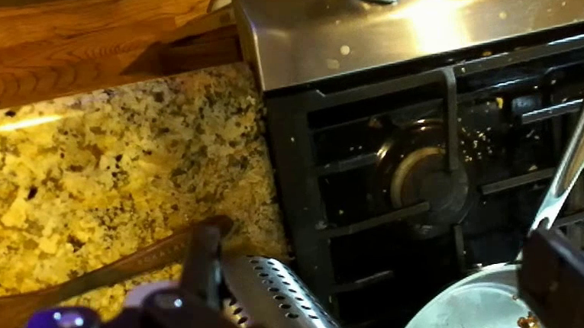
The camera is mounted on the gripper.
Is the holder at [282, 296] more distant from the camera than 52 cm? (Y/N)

N

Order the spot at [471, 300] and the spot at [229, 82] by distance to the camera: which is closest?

spot at [229, 82]

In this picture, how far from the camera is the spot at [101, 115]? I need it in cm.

45.7

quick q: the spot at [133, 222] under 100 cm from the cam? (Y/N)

Y

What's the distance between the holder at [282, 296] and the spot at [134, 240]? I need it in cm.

15.5

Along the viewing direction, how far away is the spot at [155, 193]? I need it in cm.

48.2

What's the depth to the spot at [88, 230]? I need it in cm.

46.9

